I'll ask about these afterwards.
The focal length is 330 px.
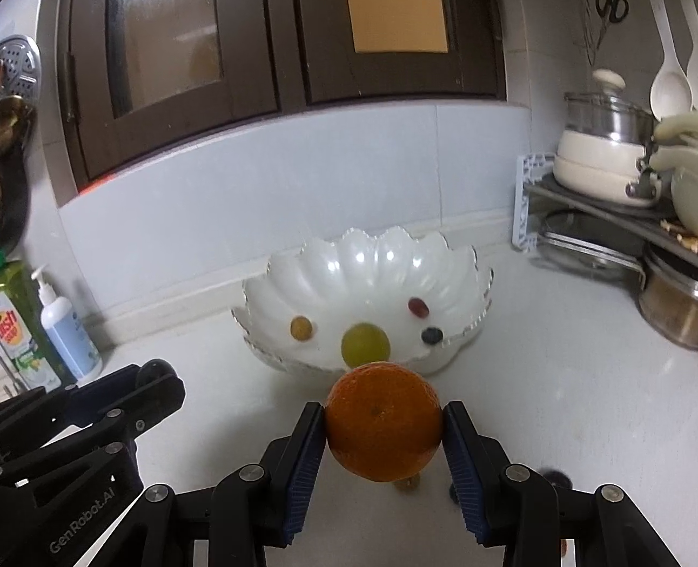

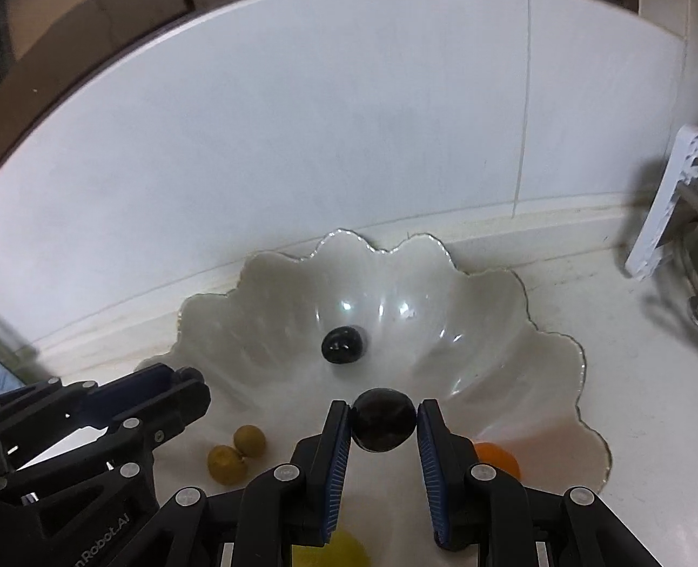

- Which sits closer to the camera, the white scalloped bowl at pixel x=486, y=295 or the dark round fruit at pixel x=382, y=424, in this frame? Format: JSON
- {"answer": "dark round fruit"}
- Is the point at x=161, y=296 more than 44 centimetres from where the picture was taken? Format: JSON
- {"answer": false}
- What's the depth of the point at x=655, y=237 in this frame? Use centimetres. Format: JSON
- {"answer_cm": 19.4}
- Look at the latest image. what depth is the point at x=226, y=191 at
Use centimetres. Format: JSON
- {"answer_cm": 22.2}
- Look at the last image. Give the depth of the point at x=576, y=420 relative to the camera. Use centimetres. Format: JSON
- {"answer_cm": 13.0}
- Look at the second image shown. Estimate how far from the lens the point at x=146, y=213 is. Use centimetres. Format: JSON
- {"answer_cm": 21.9}
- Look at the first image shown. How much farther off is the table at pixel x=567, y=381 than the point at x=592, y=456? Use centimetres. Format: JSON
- {"answer_cm": 7.6}
